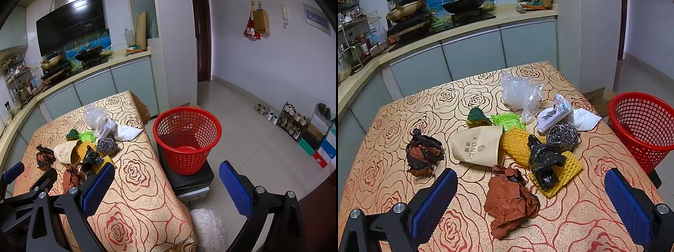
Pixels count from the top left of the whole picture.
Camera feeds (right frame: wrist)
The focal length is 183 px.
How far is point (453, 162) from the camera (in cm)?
31.3
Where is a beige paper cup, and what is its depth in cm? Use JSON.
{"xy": [477, 145], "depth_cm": 29.6}
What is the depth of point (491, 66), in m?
1.109
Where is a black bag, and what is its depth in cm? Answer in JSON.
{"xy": [545, 160], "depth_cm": 24.1}
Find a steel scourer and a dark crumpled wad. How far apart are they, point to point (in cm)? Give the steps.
Steel scourer: pixel (563, 134), depth: about 29.0 cm
Dark crumpled wad: pixel (424, 152), depth: about 28.7 cm
Difference in the image plane: about 24.9 cm
Depth difference = 29.0 - 28.7 = 0.3 cm
Straight-line distance = sqrt(difference in the image plane^2 + depth difference^2) = sqrt(24.9^2 + 0.3^2) = 24.9 cm
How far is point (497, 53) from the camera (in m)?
1.072
